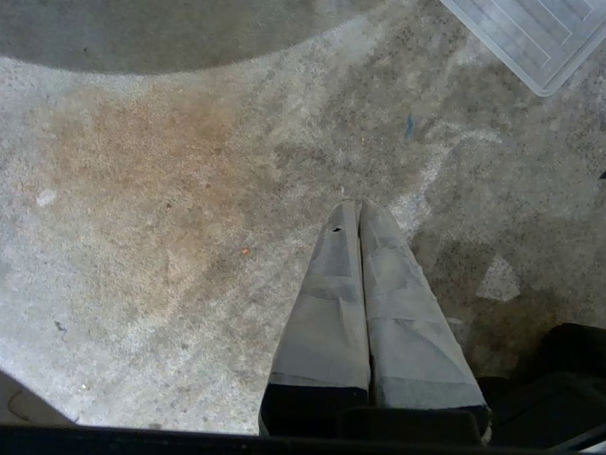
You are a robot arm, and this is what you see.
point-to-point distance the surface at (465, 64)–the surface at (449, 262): 0.241 m
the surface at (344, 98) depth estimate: 0.486 m
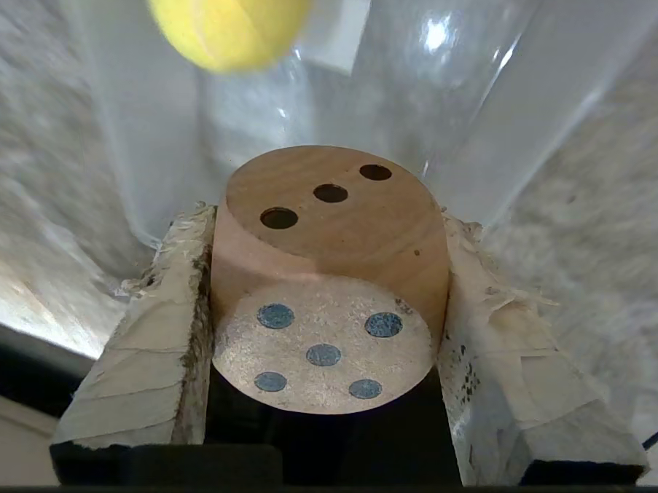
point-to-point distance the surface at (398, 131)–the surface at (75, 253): 0.452 m
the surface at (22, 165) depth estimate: 0.420 m
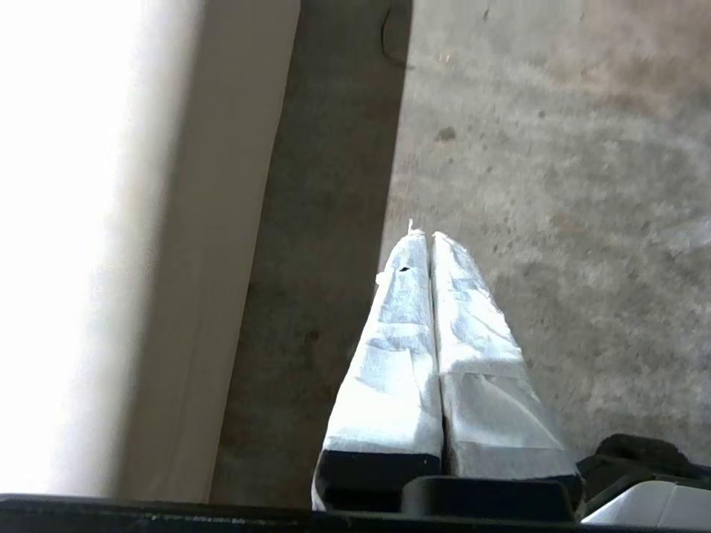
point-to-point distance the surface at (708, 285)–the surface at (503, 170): 0.324 m
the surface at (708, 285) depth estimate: 0.633 m
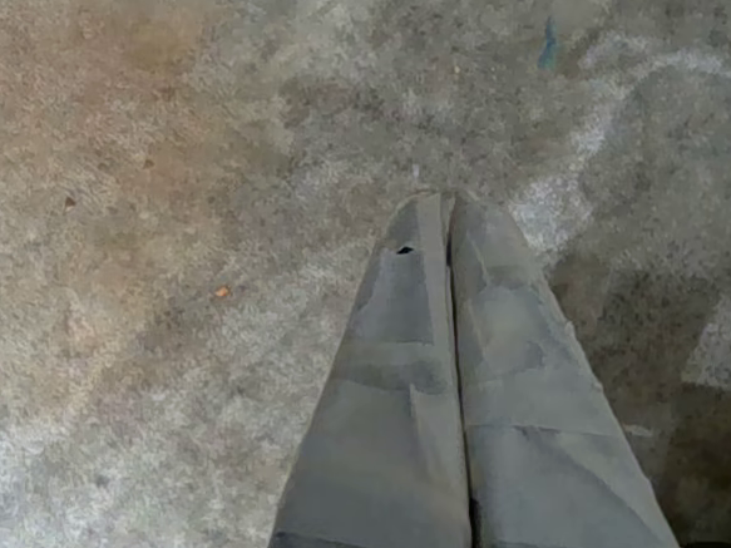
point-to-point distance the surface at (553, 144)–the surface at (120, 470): 0.357 m
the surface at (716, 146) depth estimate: 0.504 m
